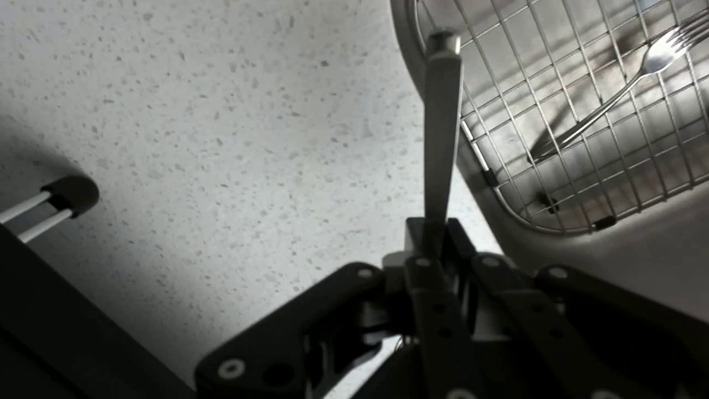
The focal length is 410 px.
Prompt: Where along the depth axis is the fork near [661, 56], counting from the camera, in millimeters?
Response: roughly 381 millimeters

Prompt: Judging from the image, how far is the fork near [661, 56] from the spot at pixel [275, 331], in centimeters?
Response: roughly 44.9 centimeters

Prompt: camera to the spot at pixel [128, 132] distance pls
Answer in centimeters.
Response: roughly 19.9 centimeters

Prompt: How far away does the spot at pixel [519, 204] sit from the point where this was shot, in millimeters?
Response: roughly 452 millimeters

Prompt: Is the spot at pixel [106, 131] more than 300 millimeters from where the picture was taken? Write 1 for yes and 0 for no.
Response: 0

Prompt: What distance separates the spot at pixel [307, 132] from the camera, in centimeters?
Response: roughly 19.6 centimeters

